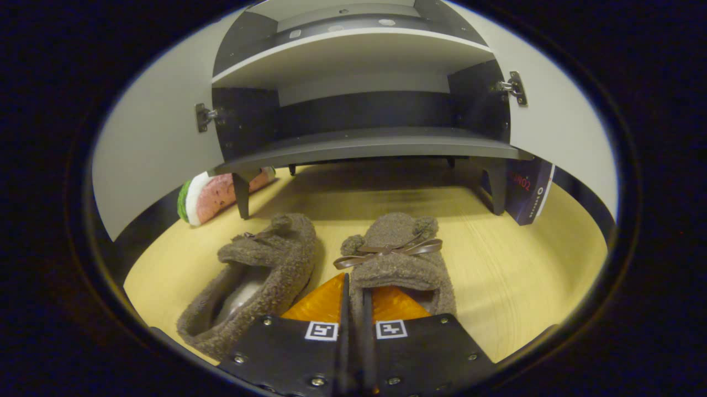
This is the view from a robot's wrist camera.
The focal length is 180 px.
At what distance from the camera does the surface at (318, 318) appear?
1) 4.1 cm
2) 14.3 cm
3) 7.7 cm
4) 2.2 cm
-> 3
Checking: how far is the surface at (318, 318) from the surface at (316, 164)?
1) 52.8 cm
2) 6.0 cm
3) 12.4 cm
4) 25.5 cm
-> 1
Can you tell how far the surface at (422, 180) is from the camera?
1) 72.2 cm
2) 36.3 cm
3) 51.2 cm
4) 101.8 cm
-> 2
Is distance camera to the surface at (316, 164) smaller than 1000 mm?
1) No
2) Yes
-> 2
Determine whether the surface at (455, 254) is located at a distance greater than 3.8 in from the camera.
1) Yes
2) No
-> 1
